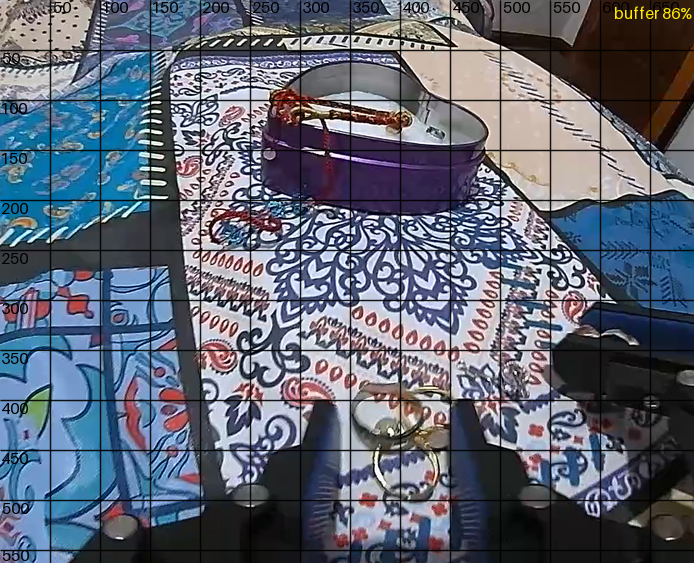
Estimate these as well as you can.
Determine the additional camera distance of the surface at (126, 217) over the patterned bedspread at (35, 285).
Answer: 38 mm
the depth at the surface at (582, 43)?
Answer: 1721 mm
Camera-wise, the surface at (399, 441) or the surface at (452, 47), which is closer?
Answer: The surface at (399, 441)
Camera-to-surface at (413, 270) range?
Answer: 166 mm
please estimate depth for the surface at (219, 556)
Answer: 62 mm
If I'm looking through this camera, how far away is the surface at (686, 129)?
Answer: 902 mm
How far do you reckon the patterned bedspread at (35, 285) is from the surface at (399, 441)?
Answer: 151 mm
